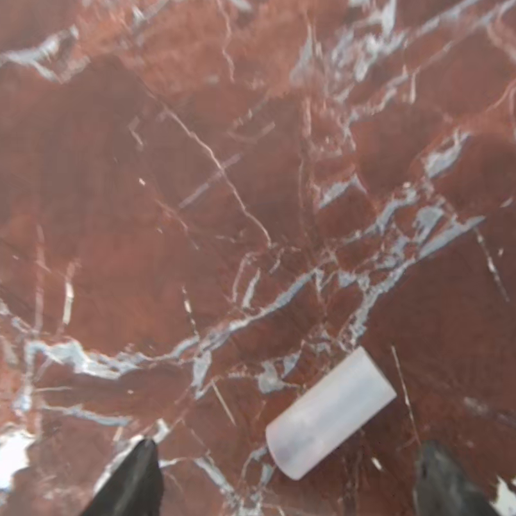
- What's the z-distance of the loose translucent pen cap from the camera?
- 120 mm.
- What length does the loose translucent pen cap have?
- 40 mm.
